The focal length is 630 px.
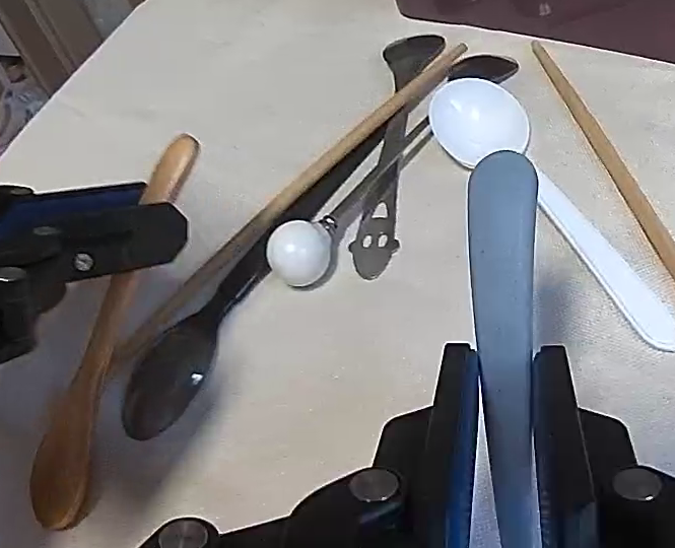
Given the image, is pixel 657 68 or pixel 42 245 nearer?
pixel 42 245

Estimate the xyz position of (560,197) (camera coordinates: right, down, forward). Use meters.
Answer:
(0.073, -0.025, 0.196)

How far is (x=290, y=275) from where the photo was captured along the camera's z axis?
0.699ft

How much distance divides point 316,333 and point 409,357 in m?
0.03

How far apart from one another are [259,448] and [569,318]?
10.3 centimetres

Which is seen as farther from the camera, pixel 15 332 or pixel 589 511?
pixel 15 332

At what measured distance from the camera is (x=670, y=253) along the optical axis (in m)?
0.17

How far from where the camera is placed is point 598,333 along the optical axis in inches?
6.60

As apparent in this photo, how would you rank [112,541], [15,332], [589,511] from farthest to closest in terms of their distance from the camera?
[112,541] > [15,332] > [589,511]

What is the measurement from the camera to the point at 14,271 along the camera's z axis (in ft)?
0.43

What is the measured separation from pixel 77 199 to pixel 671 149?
20.0cm

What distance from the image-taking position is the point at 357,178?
23.8cm

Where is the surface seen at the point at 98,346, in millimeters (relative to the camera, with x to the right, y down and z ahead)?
(-86, 27, 212)

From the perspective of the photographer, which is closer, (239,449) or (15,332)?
(15,332)

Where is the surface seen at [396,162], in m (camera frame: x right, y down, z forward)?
(0.022, -0.042, 0.236)

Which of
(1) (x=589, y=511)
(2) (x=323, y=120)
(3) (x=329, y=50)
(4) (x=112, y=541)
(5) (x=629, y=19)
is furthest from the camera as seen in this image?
(3) (x=329, y=50)

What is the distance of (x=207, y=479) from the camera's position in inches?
7.48

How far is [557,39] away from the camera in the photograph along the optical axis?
0.799 feet

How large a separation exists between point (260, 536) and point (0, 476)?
0.20m

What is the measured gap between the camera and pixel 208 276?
238 millimetres

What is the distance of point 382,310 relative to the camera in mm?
201

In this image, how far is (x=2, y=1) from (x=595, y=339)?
822 mm
